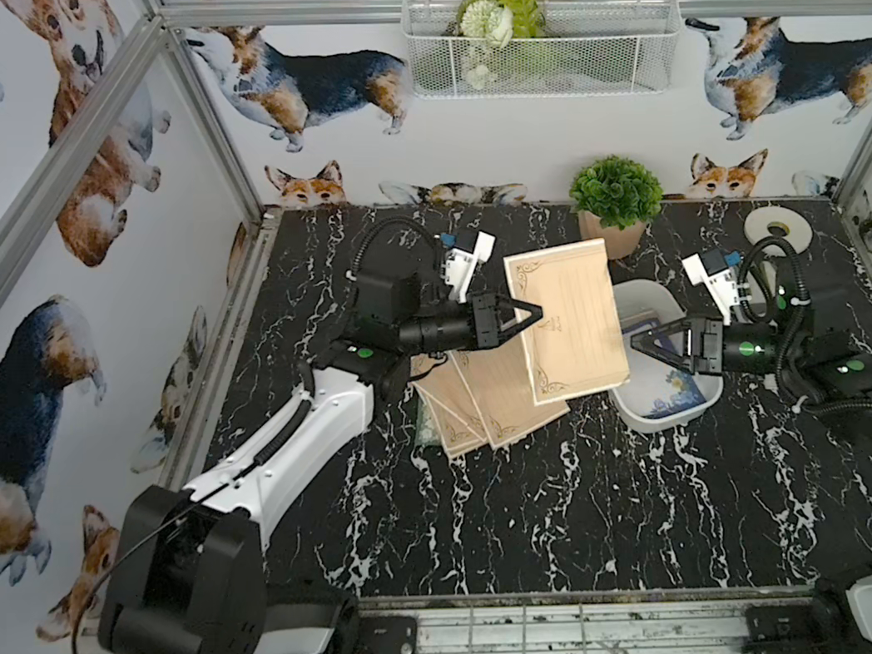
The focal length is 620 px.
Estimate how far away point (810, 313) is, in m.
0.622
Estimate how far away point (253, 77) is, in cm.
104.1
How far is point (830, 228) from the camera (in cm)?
121.3
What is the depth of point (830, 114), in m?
1.126
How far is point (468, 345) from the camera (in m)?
0.709
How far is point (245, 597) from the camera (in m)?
0.434
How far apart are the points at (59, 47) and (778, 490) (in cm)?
109.6
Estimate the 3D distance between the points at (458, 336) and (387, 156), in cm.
56.8
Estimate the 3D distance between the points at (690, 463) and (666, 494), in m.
0.062
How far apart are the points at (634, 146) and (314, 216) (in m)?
0.638
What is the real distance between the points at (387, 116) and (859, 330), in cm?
89.7
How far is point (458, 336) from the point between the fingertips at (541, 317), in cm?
11.7
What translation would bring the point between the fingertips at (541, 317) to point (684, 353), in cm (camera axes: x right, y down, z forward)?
15.4, 3.1, -8.7
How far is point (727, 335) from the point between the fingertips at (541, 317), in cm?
21.9
